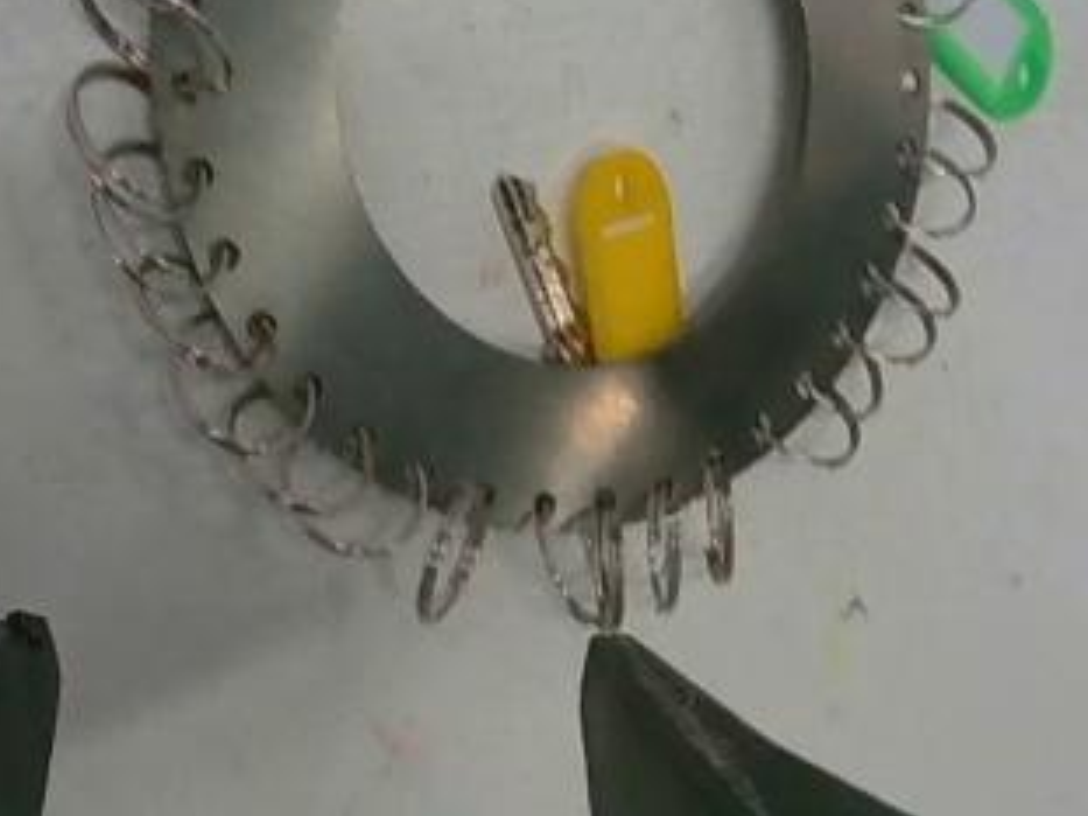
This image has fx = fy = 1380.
<question>Give me the range from the camera to the green tag located at (1005, 96).
a) 153mm
b) 259mm
c) 440mm</question>
<answer>b</answer>
<question>What is the depth value of the yellow key located at (624, 204)?
a) 86mm
b) 221mm
c) 54mm
d) 138mm</question>
<answer>b</answer>
<question>wondering how long the yellow key located at (624, 204) is
a) 54mm
b) 32mm</question>
<answer>b</answer>
